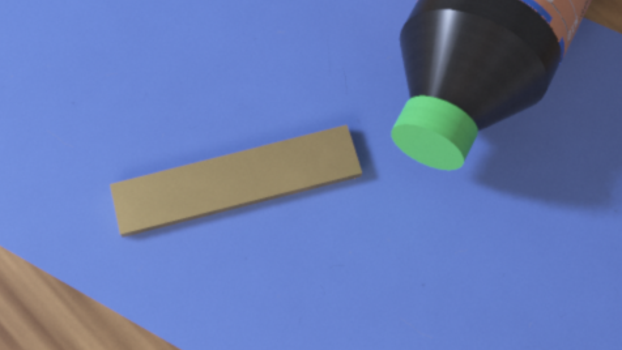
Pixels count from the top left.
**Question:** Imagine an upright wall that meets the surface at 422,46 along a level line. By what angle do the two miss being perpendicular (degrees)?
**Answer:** 60

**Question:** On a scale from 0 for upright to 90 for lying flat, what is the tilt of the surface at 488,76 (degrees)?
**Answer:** 50

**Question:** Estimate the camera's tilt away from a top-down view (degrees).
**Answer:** 21

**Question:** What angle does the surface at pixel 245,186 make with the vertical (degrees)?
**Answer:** 90

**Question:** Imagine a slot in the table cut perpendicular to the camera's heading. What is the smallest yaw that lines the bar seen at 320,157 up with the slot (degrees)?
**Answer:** 15

